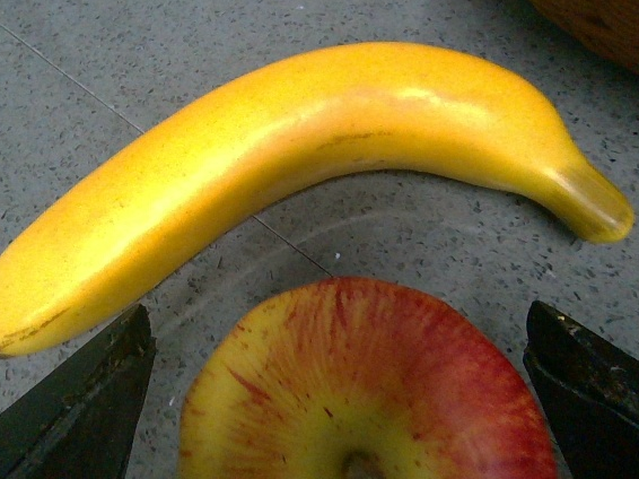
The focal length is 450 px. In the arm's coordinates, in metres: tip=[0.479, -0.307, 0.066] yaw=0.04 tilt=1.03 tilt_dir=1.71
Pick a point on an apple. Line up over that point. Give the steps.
Apple: at (379, 390)
Going straight down, the gripper lands at: (328, 309)
Error right in the image: about 0.008 m
Error up in the image: about -0.019 m
Image right, in the arm's axes = (cos(yaw), sin(yaw)) = (cos(0.04), sin(0.04)) = (0.999, 0.040)
Image up, in the arm's axes = (-sin(yaw), cos(yaw)) = (-0.040, 0.999)
Move = error right * image right + error up * image up = 0.008 * (0.999, 0.040) + (-0.019) * (-0.040, 0.999) = (0.009, -0.019) m
Goal = tip + move = (0.479, -0.307) + (0.009, -0.019) = (0.488, -0.326) m
Length of the move = sqrt(0.009^2 + (-0.019)^2) = 0.021 m
Lined up to begin with (within 0.02 m)? 0.021 >= 0.02, so no
